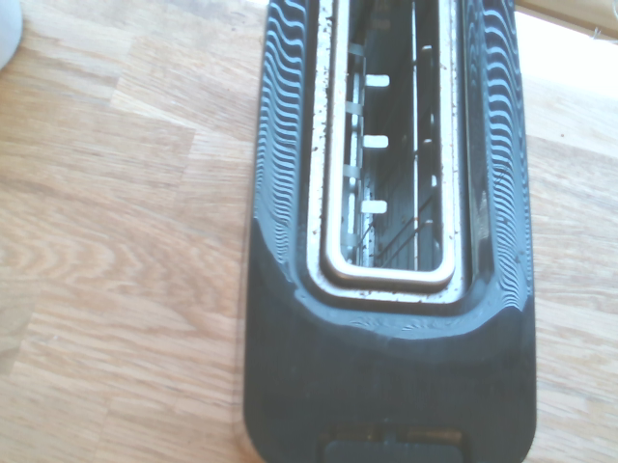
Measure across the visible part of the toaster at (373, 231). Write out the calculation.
Actual size ~ 8.1 cm
Edges: (249, 231), (530, 231)
Size in the image = 530 - 249 = 281 px
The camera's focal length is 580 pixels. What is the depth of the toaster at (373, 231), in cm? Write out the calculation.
Depth = focal length * actual size / size in the image = 580 * 8.1 / 281 = 16.7 cm
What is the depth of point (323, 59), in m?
0.178
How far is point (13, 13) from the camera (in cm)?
33.3
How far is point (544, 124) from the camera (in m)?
0.369
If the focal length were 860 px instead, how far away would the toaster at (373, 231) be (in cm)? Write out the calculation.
Depth = focal length * actual size / size in the image = 860 * 8.1 / 281 = 24.8 cm
